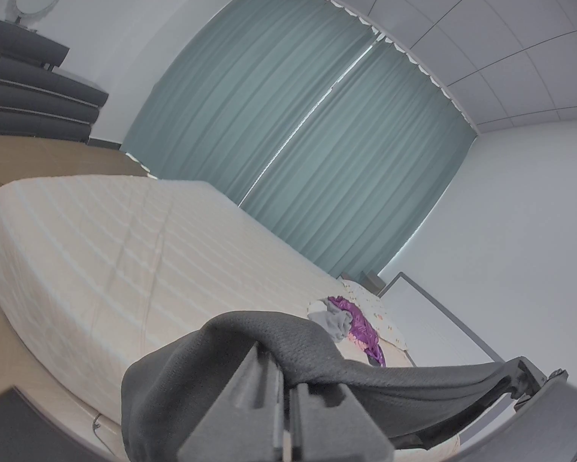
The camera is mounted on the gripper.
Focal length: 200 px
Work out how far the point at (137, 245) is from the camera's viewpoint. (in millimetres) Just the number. 468
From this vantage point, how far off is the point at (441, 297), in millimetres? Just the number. 1224
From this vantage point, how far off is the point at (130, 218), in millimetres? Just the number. 527
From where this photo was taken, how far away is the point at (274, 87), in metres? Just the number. 1.655
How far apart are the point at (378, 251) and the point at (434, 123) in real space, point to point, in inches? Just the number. 63.6
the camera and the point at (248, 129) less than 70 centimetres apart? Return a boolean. false
